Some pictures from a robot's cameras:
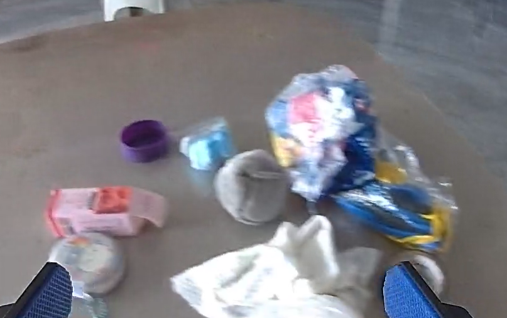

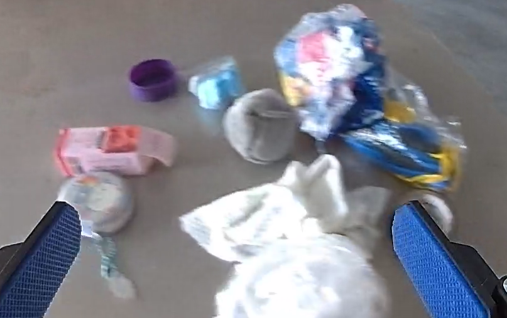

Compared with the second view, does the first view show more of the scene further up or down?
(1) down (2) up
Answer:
2
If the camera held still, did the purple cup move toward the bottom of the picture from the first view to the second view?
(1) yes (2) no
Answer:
2
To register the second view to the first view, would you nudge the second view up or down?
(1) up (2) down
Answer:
2
